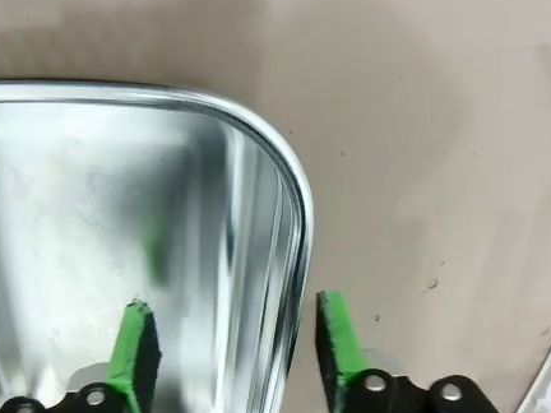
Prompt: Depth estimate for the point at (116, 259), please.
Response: 147 mm

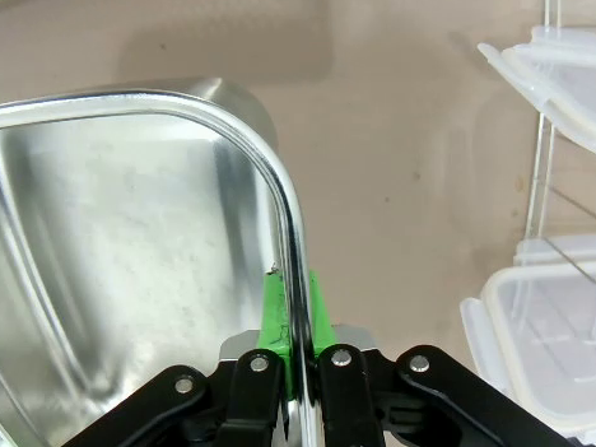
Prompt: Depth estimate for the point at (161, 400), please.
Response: 97 mm

